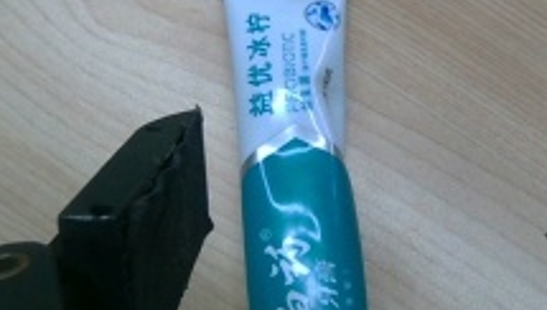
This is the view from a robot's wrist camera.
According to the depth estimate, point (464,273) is 17.5 centimetres from the camera.
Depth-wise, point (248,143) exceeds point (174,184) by 8.4 centimetres.
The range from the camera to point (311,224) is 15.9 centimetres.
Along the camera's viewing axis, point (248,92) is 17.4 centimetres out.
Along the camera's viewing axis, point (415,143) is 18.6 centimetres out.
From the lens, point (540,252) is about 17.6 centimetres away.
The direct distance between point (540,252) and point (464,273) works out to 2.7 centimetres.
